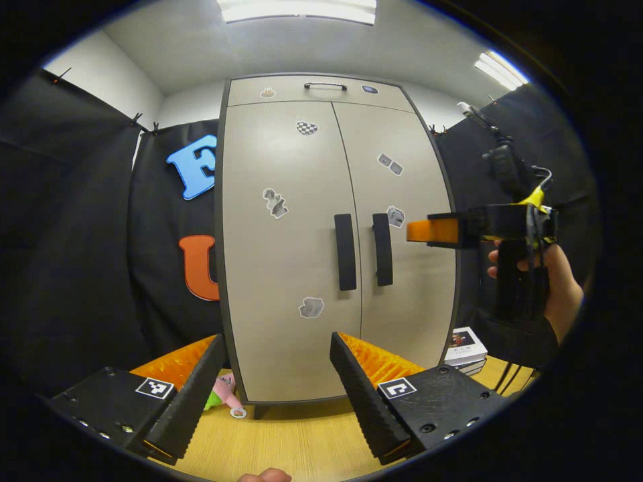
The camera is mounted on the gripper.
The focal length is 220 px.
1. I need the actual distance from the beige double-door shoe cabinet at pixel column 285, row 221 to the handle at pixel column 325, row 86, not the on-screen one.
About 41.3 centimeters
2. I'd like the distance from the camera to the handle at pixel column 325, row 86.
About 40.4 centimeters
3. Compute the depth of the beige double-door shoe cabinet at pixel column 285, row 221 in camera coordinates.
About 36.4 centimeters
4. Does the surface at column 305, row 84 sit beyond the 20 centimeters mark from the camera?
Yep
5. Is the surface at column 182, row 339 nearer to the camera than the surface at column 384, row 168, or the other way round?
The surface at column 384, row 168
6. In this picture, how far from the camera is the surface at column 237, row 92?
About 36.3 centimeters
